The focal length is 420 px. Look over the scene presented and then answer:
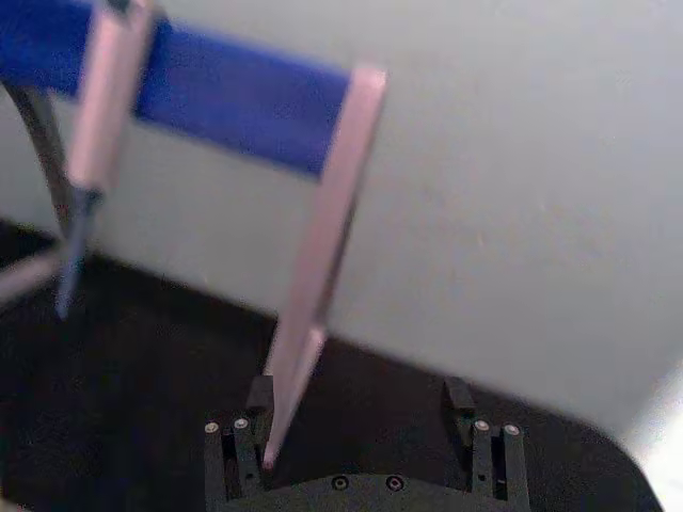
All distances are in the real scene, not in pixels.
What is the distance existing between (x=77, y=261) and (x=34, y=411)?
121mm

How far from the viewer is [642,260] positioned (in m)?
0.38

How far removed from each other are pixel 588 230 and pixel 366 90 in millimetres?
254

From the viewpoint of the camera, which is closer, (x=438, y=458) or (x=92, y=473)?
(x=92, y=473)

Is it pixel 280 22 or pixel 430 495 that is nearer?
pixel 430 495

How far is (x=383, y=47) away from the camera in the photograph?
1.131 feet

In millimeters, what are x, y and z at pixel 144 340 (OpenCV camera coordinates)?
(-180, 78, 388)

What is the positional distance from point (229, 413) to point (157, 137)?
27.4 centimetres

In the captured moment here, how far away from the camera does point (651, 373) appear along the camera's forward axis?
1.385 ft

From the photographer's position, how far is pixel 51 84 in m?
0.28

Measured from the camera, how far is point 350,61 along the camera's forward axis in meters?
0.35

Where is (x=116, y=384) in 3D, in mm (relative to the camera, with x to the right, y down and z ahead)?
(-181, 105, 340)

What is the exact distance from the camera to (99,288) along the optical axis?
433 millimetres

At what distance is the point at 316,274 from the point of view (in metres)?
0.27

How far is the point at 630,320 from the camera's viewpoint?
403 millimetres

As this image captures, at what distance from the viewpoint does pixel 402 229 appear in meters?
0.41

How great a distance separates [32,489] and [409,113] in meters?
0.38

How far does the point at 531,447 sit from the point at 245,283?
333 millimetres

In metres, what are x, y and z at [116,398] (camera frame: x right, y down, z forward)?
(-0.176, 0.112, 0.329)

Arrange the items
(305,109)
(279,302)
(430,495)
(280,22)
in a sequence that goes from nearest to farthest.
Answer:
1. (430,495)
2. (305,109)
3. (280,22)
4. (279,302)

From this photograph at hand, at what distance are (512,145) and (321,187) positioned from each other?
19.2 cm

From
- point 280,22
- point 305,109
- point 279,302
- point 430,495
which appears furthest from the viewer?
point 279,302

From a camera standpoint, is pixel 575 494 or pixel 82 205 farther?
pixel 575 494
